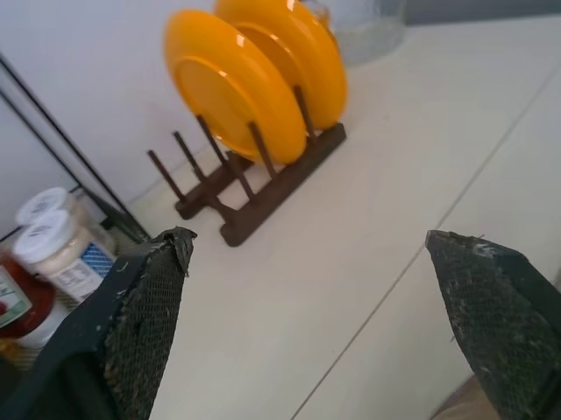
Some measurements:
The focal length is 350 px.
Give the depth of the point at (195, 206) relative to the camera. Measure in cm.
42.9 cm.
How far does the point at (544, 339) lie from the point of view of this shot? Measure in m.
0.059 m.
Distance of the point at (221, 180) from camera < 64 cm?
Yep.
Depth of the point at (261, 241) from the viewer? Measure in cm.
35.6 cm.
